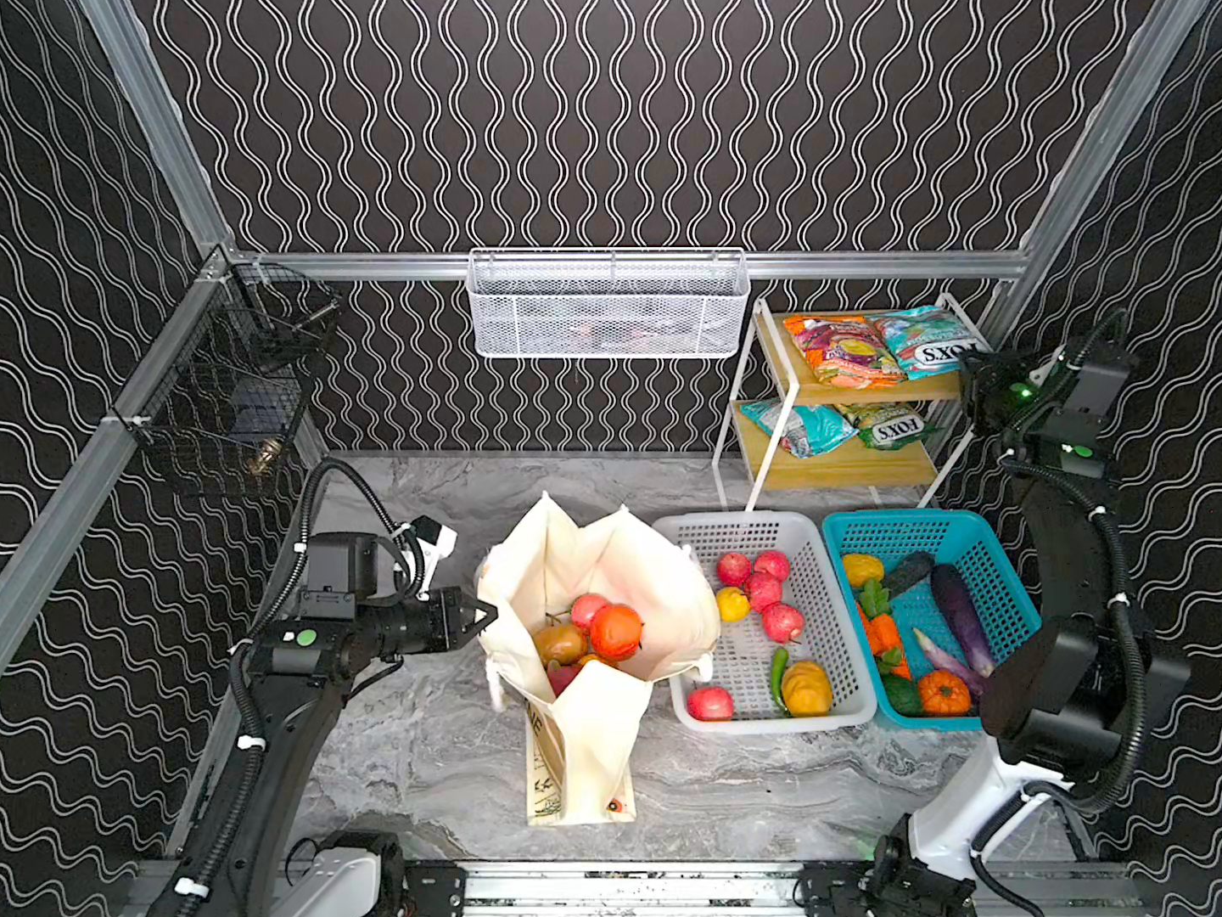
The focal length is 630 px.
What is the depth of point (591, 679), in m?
0.644
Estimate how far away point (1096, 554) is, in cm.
52.9
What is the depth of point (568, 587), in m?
0.925
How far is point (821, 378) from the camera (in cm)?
81.9
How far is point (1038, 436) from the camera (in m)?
0.625
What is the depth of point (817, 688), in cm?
87.8
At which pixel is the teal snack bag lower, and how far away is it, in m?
(801, 431), 1.010 m
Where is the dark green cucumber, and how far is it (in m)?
(905, 573), 1.021 m
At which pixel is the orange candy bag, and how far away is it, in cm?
(847, 351), 83.2 cm
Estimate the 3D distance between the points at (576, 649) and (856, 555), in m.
0.500
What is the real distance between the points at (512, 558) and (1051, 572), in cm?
53.7
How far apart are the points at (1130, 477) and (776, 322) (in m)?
0.467
